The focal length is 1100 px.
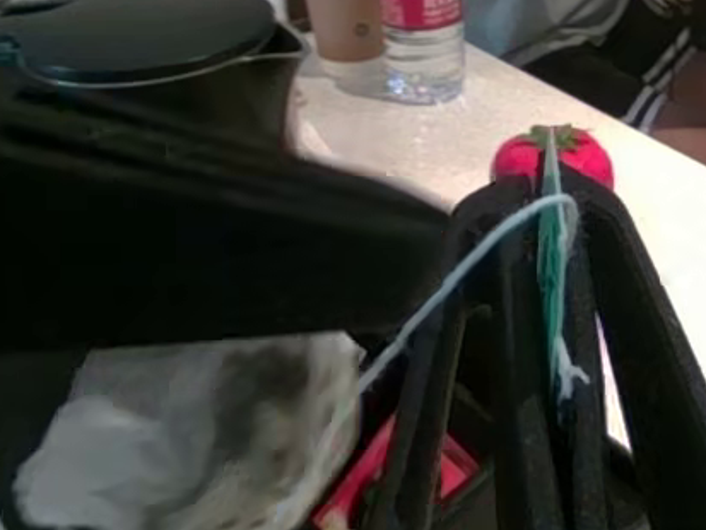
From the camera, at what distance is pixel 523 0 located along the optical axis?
4.395 feet

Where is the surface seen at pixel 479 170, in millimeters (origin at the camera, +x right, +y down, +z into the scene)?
(94, -69, 797)

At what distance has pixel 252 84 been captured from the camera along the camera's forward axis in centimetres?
51.2

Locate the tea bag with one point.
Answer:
[192,474]

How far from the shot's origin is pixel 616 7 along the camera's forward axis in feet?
4.63

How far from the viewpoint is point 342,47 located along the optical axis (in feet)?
3.12

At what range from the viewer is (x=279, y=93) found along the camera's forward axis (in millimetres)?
528

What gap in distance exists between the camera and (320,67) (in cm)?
100.7

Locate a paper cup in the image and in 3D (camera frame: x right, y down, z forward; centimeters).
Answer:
(342, 5), at (-0.6, -21.9, 93.6)

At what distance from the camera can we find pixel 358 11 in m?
0.94

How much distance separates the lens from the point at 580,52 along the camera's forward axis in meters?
1.37
